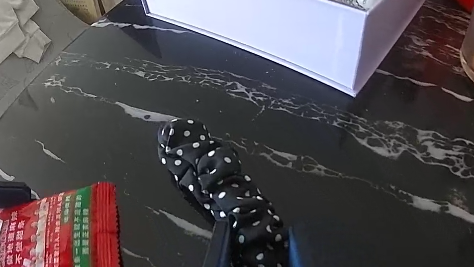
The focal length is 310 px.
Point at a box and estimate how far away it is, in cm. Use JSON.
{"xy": [334, 43], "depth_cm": 17.2}
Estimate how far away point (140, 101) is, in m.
0.201
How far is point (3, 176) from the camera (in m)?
0.170
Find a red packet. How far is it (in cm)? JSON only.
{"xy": [64, 236], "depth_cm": 13.1}
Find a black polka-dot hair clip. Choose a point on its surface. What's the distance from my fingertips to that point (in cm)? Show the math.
Where the fingertips would meet: at (259, 234), depth ~ 12.9 cm
Black polka-dot hair clip: at (205, 167), depth ~ 13.7 cm
Forward = object depth - fingertip depth = 13.7 - 12.9 = 0.8 cm
Right of the fingertips ~ -2.4 cm
Down from the fingertips ~ -2.9 cm
Straight-line distance = sqrt(forward**2 + right**2 + down**2) = sqrt(0.8**2 + (-2.4)**2 + (-2.9)**2) = 3.8 cm
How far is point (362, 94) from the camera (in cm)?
19.4
